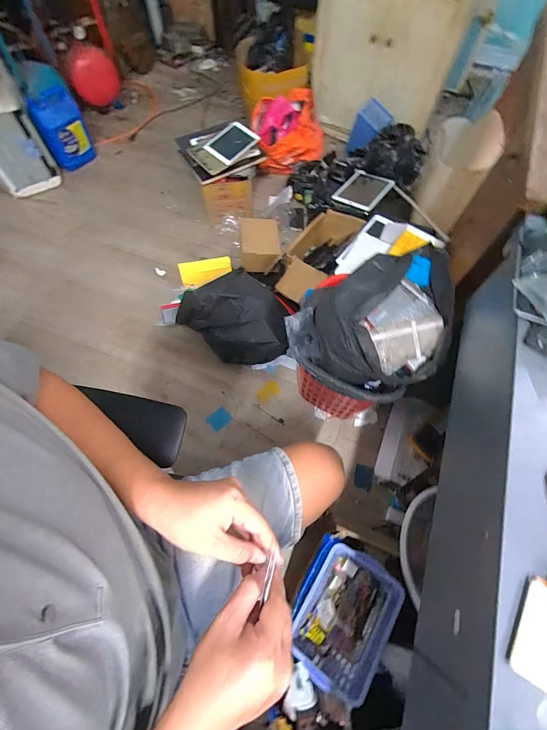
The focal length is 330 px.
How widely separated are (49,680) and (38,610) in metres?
0.043

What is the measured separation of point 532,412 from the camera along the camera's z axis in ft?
1.227

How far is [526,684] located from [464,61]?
8.611ft

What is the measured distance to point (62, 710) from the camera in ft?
0.685

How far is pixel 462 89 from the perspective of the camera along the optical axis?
6.258 feet

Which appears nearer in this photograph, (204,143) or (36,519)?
(36,519)

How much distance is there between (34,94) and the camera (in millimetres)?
1352

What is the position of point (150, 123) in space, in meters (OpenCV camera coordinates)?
(-0.723, -1.413, 1.916)

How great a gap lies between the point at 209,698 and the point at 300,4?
2.506 m

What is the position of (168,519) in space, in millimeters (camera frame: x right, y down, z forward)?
(-113, 165, 349)

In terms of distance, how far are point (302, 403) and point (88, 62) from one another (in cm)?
183.5

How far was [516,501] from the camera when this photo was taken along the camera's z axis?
332 mm

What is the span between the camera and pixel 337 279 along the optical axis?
2.924 feet

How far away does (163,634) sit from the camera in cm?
36.1

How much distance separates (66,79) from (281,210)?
1.306 meters

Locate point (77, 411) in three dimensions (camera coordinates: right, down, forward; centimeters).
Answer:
(-24.2, 5.8, 40.3)

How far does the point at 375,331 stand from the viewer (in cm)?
66.0

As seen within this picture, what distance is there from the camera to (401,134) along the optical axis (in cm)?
140.9

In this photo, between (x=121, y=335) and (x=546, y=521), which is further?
(x=121, y=335)

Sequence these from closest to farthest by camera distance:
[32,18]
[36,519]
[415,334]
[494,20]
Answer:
[36,519] → [415,334] → [32,18] → [494,20]

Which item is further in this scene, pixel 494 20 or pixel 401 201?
pixel 494 20

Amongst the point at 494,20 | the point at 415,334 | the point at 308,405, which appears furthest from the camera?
the point at 494,20

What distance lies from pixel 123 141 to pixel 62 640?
2025mm
